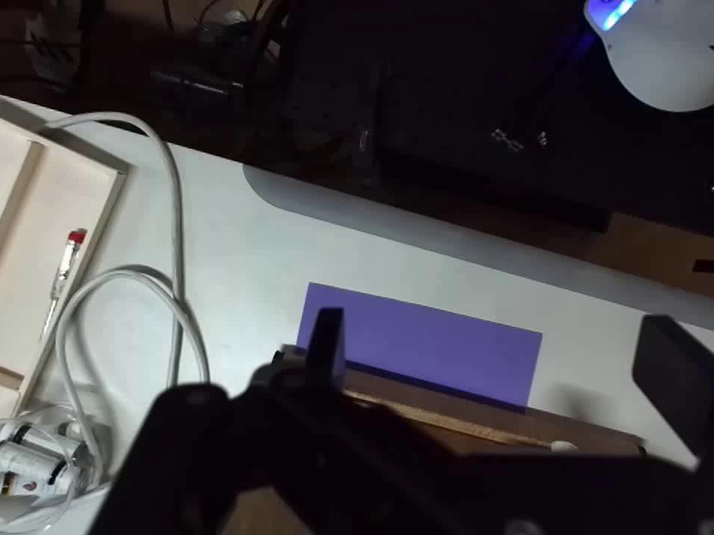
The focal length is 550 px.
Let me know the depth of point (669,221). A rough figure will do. Its depth is about 0.58 metres.
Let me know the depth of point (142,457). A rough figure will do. Its depth is about 0.09 metres.
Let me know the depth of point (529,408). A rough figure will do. Its depth is about 0.58 metres.
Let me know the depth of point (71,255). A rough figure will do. Its depth is about 0.60 metres.
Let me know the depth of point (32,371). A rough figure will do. Its depth is about 0.60 metres.
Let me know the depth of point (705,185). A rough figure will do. Its depth is about 0.57 metres.
